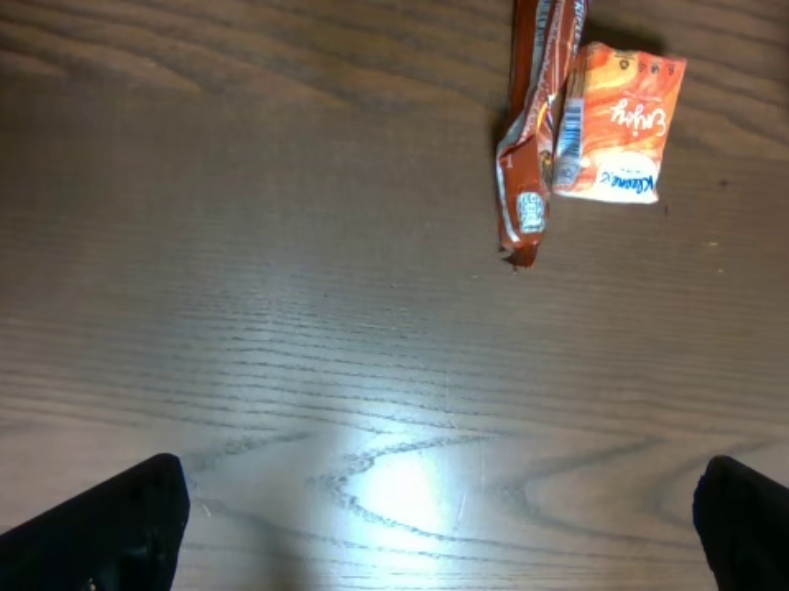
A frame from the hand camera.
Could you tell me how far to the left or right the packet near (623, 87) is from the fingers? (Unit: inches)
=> 3.5in right
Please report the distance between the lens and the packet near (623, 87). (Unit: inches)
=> 10.1in
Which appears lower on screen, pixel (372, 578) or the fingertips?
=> pixel (372, 578)
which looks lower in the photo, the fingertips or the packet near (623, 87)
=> the fingertips
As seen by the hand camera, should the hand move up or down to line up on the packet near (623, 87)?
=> up
